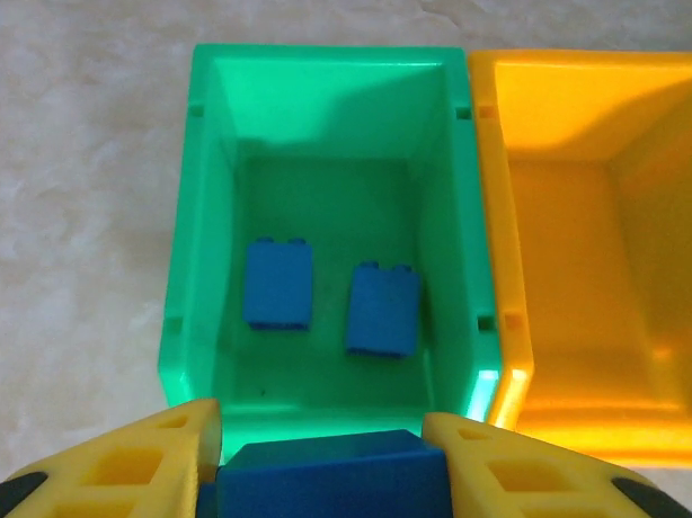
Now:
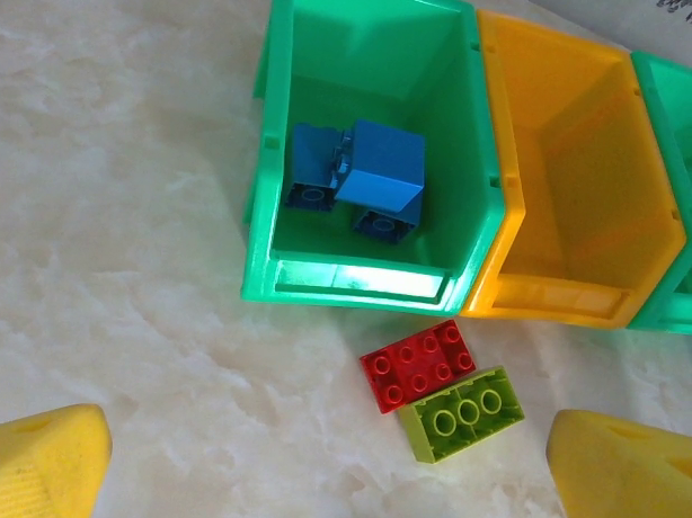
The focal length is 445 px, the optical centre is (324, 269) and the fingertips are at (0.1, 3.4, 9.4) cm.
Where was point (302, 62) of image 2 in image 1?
[268, 145]
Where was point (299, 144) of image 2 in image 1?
[254, 271]
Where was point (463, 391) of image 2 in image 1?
out of view
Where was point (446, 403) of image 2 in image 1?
out of view
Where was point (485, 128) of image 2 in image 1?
[474, 240]
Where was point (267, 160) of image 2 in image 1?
[168, 350]
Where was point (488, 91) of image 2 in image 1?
[482, 179]
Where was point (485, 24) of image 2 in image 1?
[478, 73]
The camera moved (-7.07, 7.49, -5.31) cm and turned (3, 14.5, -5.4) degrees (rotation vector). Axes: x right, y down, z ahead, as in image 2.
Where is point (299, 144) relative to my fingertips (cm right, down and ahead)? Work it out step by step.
Match in image 1: (254, 271)
Lens distortion: small
Without the rotation = (254, 271) rotated by (-3, -14.5, 5.4) degrees = (130, 283)
Disparity in x = 130 - 299 = -169 px
Pixels from centre = 130 - 324 = -194 px
Depth = (focal length * move right - pixels from centre * move ahead) / disparity = (445 * (-7.07) - (-194) * (-5.31)) / (-169) = (-3146.15 - 1030.14) / (-169) = -4176.29 / (-169) = 24.7 cm
Right of the camera = (x - centre x) * depth / focal length = (299 - 324) * 24.7 / 445 = -1.4 cm
Down from the camera = (y - centre y) * depth / focal length = (144 - 269) * 24.7 / 445 = -6.9 cm
From the fingertips = (right, down, depth) - fingertips = (-1.4, -6.9, 24.7) - (0.1, 3.4, 9.4) = (-1.5, -10.3, 15.3) cm
Between the fingers? no
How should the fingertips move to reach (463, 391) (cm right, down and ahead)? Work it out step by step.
Match in image 1: out of view, so can't triangulate
Estimated depth ~ 25.3 cm
Right of the camera = (x - centre x) * depth / focal length = (463 - 324) * 25.3 / 445 = 7.9 cm
Down from the camera = (y - centre y) * depth / focal length = (391 - 269) * 25.3 / 445 = 6.9 cm
From the fingertips = (right, down, depth) - fingertips = (7.9, 6.9, 25.3) - (0.1, 3.4, 9.4) = (7.8, 3.5, 15.9) cm
Between the fingers? no
